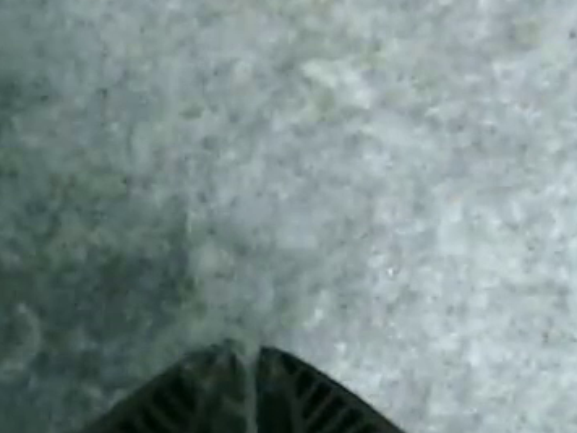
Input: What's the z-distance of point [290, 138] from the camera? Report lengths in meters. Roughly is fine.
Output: 0.14 meters.
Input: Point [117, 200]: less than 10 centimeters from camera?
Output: No.
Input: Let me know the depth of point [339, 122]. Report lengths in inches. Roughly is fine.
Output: 6 inches.
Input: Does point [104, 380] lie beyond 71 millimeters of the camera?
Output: Yes.
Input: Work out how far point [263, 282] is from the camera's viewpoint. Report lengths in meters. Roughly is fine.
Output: 0.14 meters.
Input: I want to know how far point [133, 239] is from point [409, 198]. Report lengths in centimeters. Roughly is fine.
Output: 5 centimeters.
